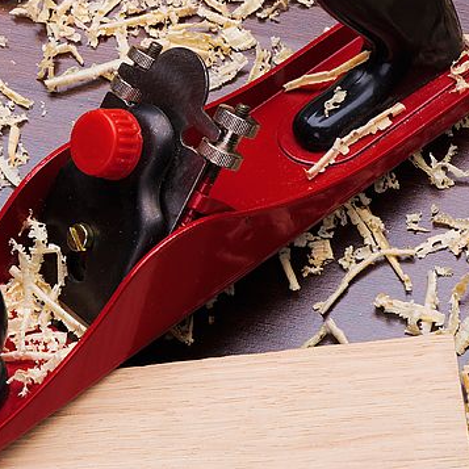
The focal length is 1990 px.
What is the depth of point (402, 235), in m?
0.685
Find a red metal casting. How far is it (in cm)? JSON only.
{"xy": [195, 246], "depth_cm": 62.4}
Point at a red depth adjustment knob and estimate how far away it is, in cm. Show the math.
Position in the image: (105, 143)
Edge pixels: (71, 156), (141, 129)
Size in pixels = √((141 - 71)² + (156 - 129)²) = 75 px
True size ≈ 2.3 cm
Distance = focal length × true size / size in pixels = 1990 × 2.3 / 75 = 61.0 cm
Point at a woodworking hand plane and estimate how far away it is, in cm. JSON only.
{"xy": [195, 175], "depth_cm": 60.8}
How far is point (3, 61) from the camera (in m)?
0.735
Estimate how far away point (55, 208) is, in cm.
64.0
